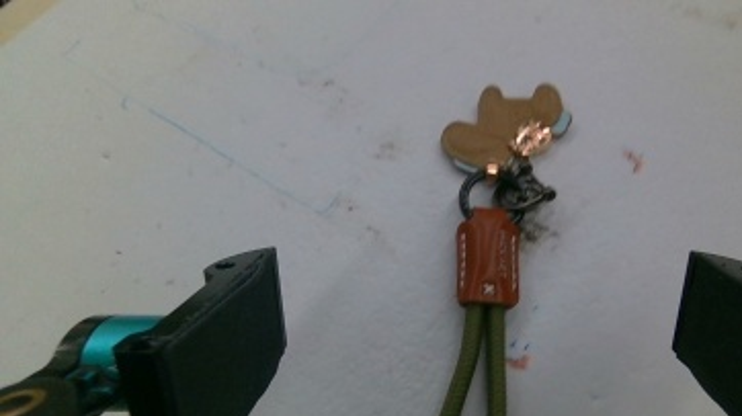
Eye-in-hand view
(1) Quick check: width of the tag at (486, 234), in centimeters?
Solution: 2.2 cm
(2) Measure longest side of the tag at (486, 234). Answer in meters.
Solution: 0.037 m
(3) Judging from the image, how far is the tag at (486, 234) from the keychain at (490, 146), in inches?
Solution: 1.9 in
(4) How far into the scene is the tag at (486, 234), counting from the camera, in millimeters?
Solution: 168 mm
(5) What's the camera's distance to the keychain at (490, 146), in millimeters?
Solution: 194 mm
